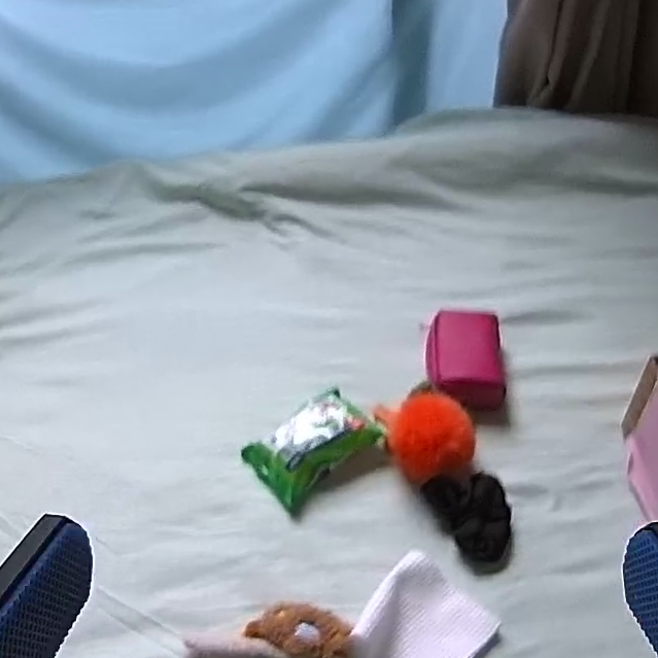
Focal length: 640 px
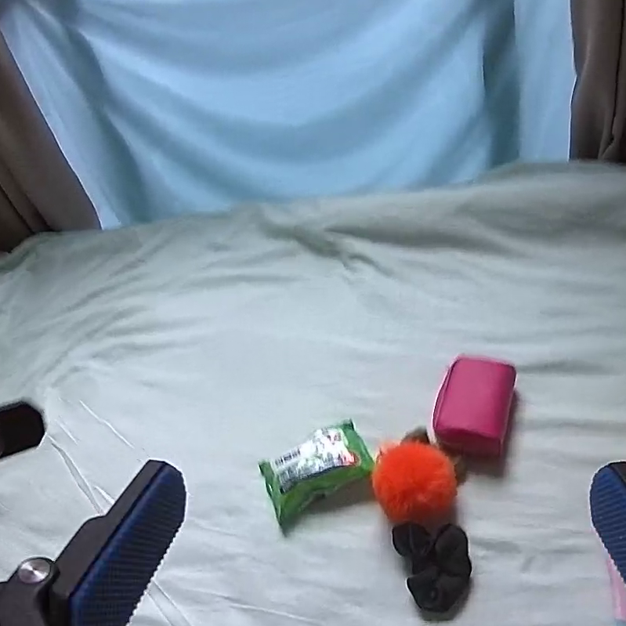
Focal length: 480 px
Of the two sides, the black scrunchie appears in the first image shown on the right.
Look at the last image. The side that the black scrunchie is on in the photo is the right.
